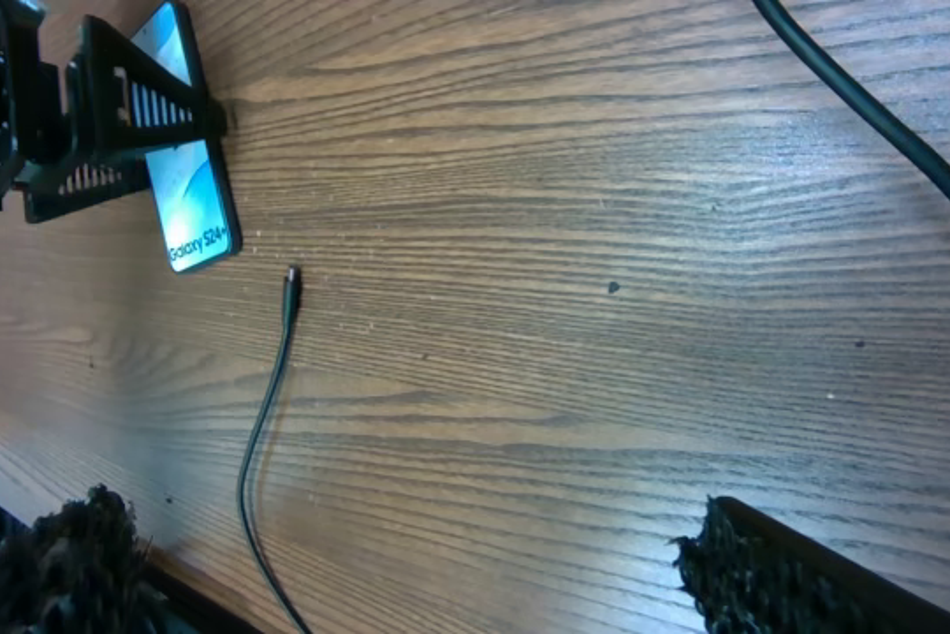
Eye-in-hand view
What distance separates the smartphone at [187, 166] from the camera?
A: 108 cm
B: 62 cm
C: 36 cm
C
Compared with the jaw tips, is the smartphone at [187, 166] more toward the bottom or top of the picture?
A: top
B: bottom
A
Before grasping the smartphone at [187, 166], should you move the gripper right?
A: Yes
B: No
B
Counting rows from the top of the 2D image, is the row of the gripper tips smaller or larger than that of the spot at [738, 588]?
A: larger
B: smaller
B
